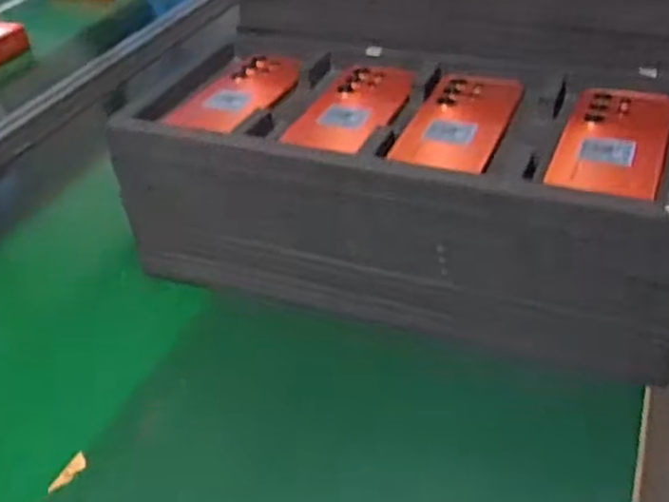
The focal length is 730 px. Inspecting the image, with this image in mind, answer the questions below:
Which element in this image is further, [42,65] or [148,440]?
[42,65]

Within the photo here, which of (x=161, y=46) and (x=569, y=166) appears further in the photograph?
(x=161, y=46)

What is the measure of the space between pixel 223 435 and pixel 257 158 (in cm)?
22.8

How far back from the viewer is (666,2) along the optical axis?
598mm

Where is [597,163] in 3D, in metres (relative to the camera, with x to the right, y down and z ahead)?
(0.201, -0.067, 0.557)

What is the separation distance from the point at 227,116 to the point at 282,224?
0.368 ft

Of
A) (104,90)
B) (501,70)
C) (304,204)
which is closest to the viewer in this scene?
(304,204)

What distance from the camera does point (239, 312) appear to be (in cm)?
65.6

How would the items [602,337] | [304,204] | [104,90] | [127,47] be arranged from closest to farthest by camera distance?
1. [602,337]
2. [304,204]
3. [104,90]
4. [127,47]

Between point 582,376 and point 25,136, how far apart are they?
32.63 inches

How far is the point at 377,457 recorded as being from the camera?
1.728 feet

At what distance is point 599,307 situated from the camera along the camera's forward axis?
20.93 inches

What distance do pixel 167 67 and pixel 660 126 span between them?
31.82 inches

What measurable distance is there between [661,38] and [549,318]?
0.868 feet

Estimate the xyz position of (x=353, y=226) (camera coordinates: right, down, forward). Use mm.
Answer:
(15, -20, 591)

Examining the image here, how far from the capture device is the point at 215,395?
1.896ft

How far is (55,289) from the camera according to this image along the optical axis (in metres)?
0.707

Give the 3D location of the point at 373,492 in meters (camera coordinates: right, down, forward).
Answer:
(0.028, 0.171, 0.515)

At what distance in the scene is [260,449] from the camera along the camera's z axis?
1.740 ft

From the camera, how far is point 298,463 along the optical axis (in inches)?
20.36

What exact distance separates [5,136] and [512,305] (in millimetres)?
783

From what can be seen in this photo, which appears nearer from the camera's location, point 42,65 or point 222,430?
point 222,430

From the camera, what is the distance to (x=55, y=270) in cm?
72.5
